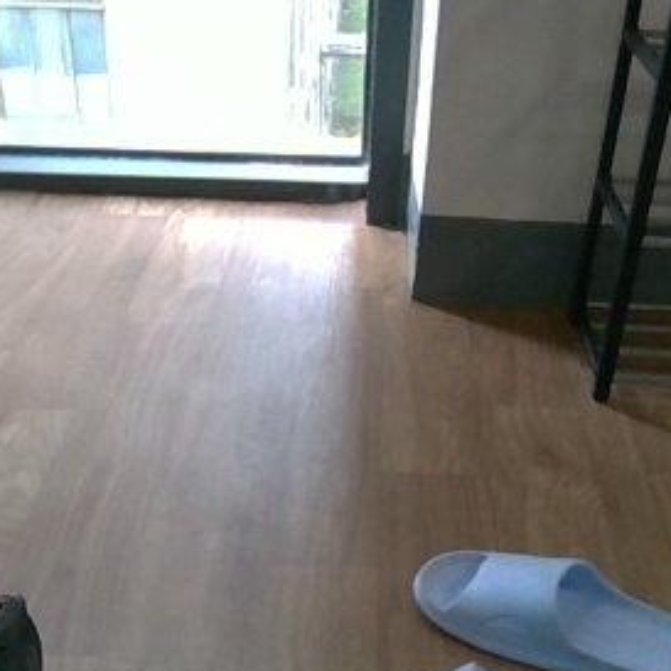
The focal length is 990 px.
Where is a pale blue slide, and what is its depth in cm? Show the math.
Location: (541, 610)
Opposite edges: (556, 670), (587, 564)
Size in pixels = √((587 − 556)² + (670 − 564)²) = 110 px
True size ≈ 8.7 cm
Distance from the camera = focal length × true size / size in pixels = 990 × 8.7 / 110 = 78.3 cm
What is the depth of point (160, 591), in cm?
83.0
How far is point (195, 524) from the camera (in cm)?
90.4
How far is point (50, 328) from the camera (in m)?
1.235
